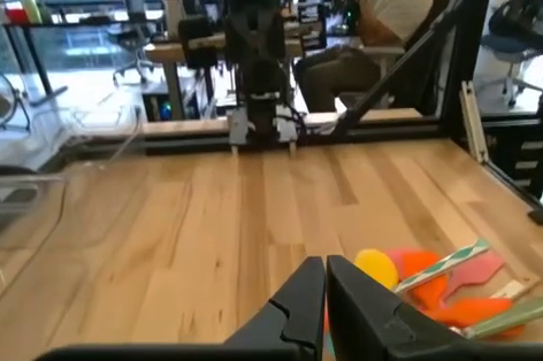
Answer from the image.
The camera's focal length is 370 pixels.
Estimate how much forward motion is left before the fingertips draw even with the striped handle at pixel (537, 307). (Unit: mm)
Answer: 182 mm
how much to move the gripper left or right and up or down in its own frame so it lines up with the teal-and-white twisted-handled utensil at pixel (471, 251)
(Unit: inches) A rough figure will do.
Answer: right 7 in / down 5 in
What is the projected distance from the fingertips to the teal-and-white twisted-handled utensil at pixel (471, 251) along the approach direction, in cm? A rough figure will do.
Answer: 24 cm
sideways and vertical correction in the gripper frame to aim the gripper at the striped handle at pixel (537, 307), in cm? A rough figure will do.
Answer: right 21 cm / down 14 cm
